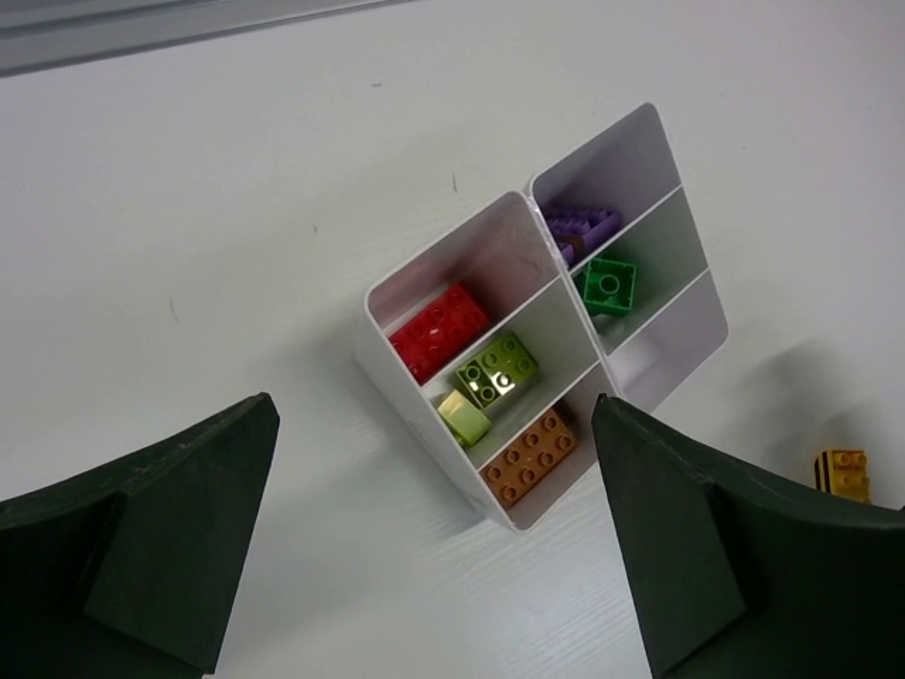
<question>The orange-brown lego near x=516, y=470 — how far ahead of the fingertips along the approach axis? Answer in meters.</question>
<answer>0.078 m.</answer>
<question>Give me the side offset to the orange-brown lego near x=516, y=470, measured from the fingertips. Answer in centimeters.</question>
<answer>4.4 cm right.</answer>
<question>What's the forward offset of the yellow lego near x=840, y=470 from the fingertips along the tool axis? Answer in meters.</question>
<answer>0.107 m.</answer>
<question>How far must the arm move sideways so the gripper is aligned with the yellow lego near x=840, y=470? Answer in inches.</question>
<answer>11.7 in right.</answer>
